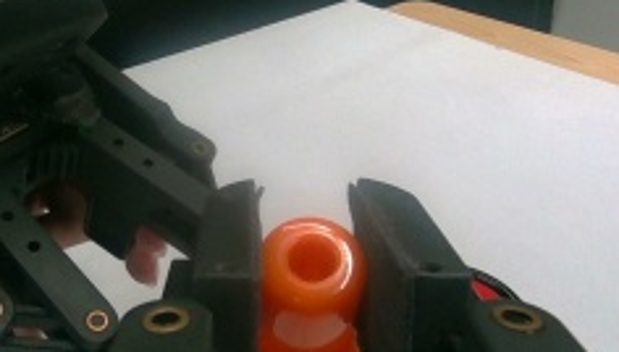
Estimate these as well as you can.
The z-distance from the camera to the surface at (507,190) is 0.333 m.
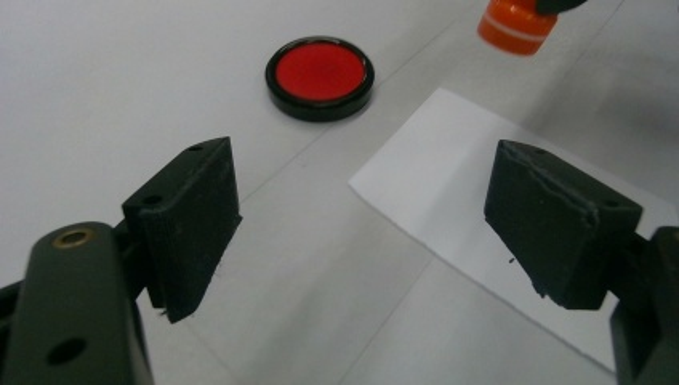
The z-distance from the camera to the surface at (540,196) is 0.069 m.
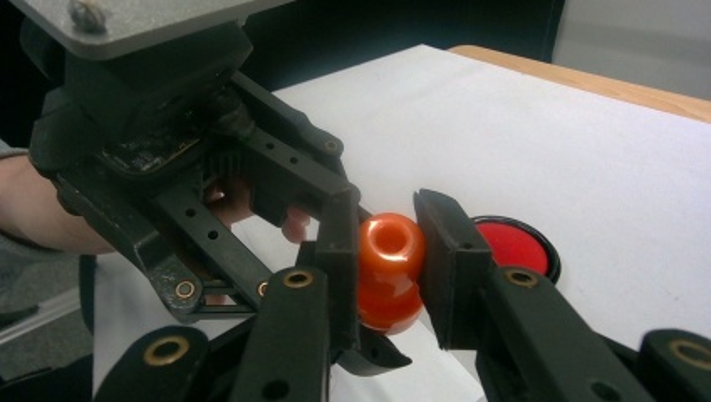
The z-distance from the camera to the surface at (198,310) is 0.105 m.
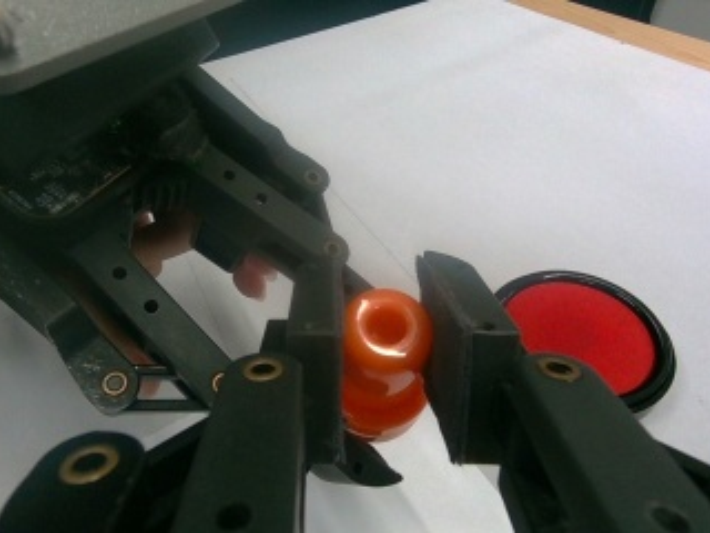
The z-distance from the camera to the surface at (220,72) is 0.412 m.
